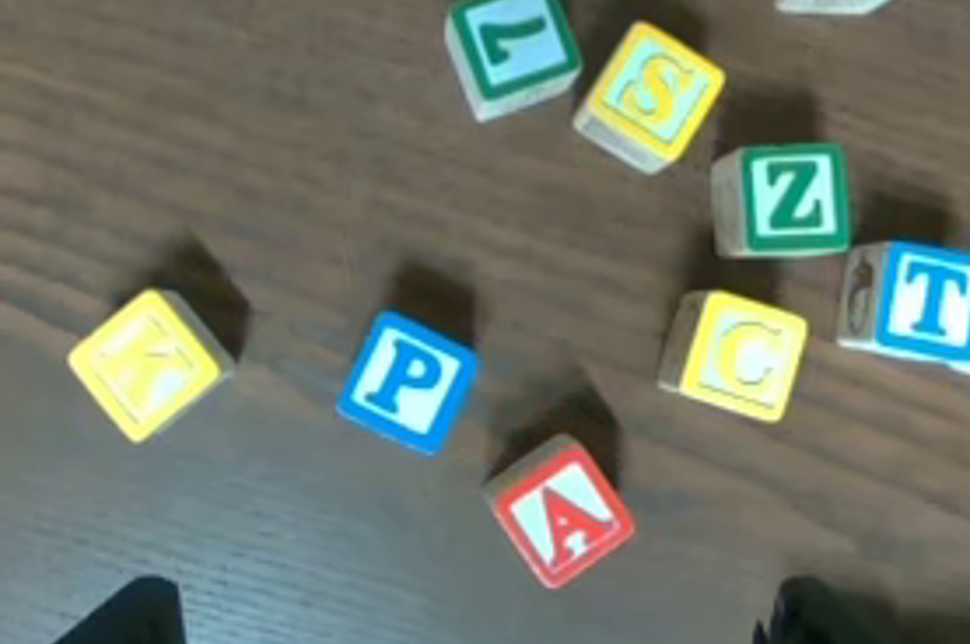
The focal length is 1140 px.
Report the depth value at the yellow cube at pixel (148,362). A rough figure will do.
Maybe 0.30 meters.
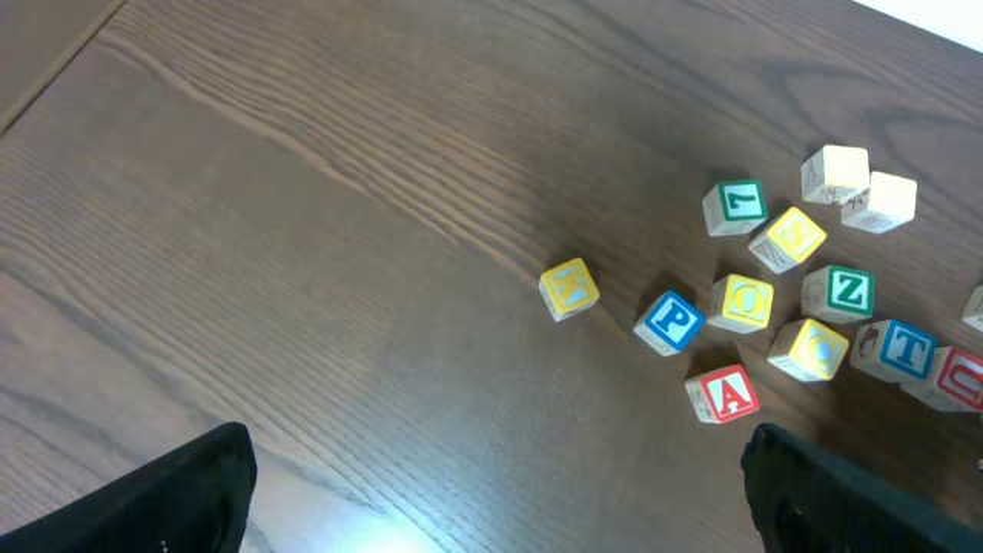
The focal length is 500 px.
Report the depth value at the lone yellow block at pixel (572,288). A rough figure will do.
Maybe 0.33 meters.
